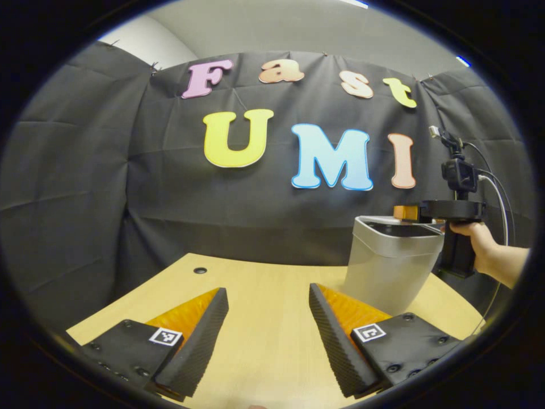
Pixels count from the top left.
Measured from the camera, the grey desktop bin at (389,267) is 32.3 centimetres away.
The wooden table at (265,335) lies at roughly 35.2 centimetres from the camera.
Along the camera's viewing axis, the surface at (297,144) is 72.7 centimetres out.
